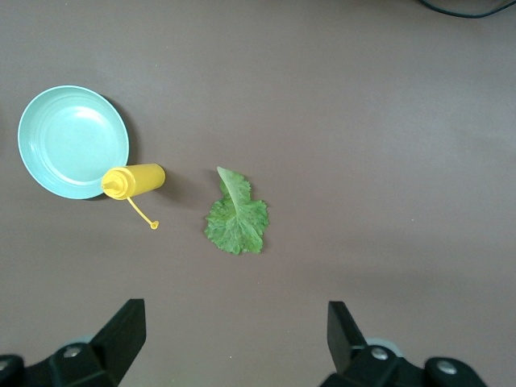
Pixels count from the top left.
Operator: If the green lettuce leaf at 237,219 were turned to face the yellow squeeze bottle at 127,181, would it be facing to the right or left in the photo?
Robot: left
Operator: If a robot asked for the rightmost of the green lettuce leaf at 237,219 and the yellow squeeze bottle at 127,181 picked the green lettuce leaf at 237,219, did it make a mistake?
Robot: no
